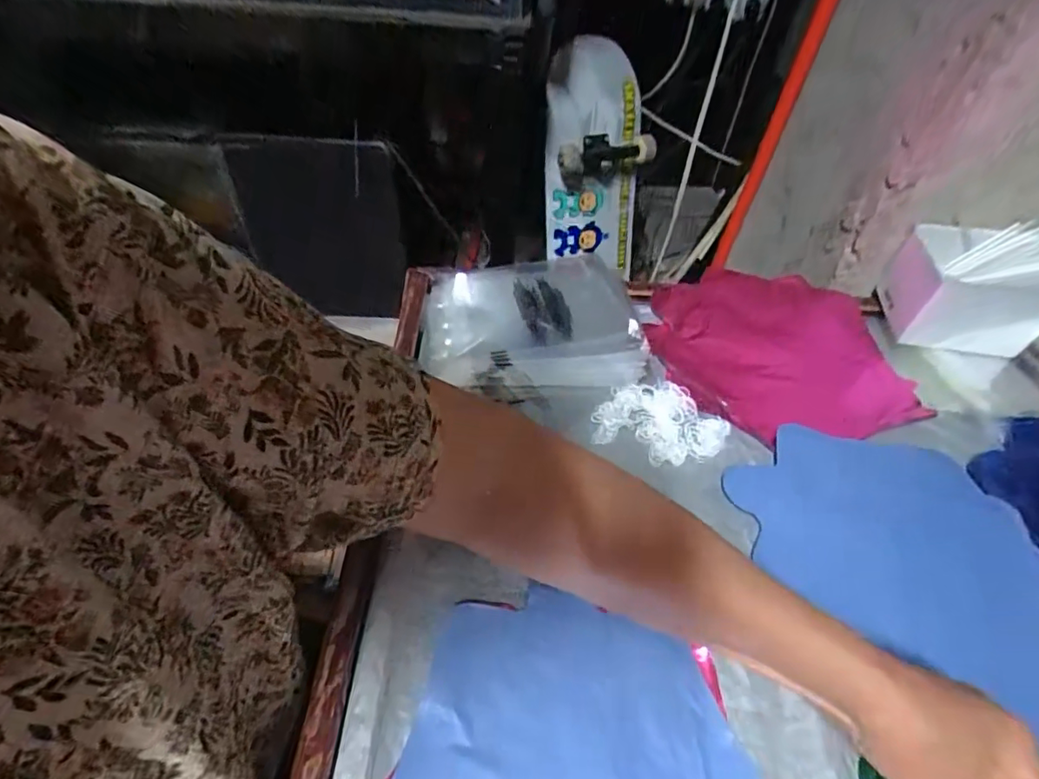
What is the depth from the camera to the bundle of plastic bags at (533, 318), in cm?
53.6
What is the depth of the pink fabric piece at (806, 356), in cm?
56.3
